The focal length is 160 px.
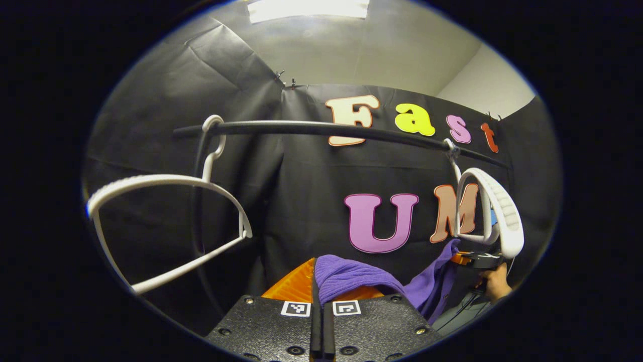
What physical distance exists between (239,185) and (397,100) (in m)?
0.883

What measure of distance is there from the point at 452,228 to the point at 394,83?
201.4 centimetres

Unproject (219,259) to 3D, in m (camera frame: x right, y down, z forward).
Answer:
(-0.278, 0.237, 0.331)

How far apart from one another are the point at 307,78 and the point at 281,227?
6.219ft

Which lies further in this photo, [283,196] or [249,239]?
[283,196]

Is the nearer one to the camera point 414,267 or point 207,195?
point 207,195

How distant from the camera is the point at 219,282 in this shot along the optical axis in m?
0.312

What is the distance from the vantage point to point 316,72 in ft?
4.755

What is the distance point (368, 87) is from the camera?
74.2 centimetres

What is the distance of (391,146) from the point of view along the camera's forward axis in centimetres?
62.3

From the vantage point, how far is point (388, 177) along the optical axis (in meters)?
0.596

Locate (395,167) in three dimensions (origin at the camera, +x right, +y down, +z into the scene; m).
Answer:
(0.304, -0.075, 0.601)

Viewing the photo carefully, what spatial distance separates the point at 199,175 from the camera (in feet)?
0.456

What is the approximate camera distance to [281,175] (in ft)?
2.034

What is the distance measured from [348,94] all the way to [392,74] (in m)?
1.378

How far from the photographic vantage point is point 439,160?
22.85 inches

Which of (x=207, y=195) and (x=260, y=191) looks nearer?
(x=207, y=195)

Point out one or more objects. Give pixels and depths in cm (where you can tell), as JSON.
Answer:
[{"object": "black rail", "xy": [351, 132], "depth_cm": 17.8}, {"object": "light panel", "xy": [309, 7]}, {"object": "black cloth wall", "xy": [301, 201], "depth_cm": 60.2}, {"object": "purple knitted garment", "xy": [351, 279]}]
